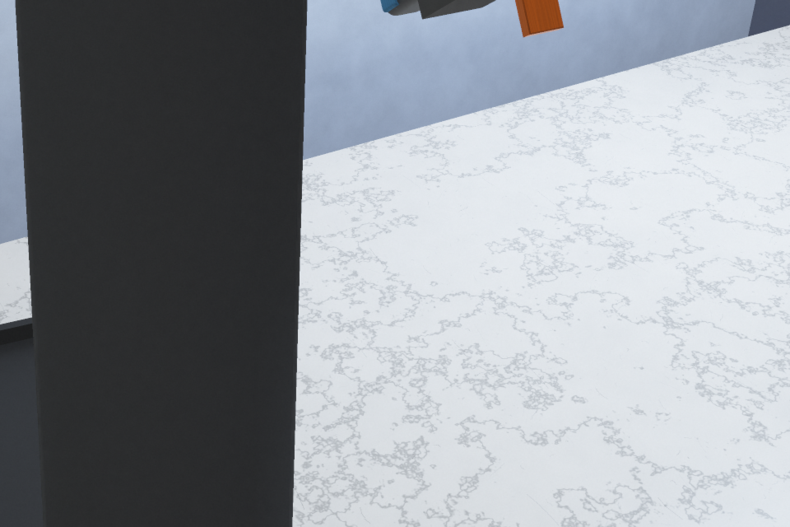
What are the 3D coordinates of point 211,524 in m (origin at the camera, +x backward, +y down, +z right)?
(-0.197, 0.054, -0.038)

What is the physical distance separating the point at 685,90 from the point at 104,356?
3.362ft

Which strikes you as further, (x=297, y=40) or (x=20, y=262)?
(x=20, y=262)

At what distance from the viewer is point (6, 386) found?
61.2 centimetres

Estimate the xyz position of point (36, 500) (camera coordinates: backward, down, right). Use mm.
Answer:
(-527, 132, -200)

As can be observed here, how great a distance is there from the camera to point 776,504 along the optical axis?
53.8cm

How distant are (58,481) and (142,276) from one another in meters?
0.053

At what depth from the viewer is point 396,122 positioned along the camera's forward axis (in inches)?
47.34

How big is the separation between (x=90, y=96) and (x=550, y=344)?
1.741ft

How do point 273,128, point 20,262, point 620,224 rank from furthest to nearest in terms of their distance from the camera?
point 620,224, point 20,262, point 273,128

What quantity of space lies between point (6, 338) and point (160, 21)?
1.781 feet

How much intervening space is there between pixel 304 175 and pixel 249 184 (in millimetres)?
718

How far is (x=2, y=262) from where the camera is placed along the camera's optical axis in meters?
0.753

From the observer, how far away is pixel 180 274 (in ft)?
0.590

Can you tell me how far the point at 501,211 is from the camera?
33.02 inches

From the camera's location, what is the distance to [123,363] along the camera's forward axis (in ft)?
0.602

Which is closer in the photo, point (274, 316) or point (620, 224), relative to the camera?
point (274, 316)

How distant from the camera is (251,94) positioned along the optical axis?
0.583ft

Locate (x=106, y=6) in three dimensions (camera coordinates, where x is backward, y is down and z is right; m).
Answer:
(-0.165, -0.045, -0.051)

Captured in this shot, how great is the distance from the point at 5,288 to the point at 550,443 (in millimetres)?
427

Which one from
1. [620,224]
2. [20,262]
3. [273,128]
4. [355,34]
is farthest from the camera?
[355,34]

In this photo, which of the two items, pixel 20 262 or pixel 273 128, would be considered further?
pixel 20 262

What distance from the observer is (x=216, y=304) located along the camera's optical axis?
0.605 ft
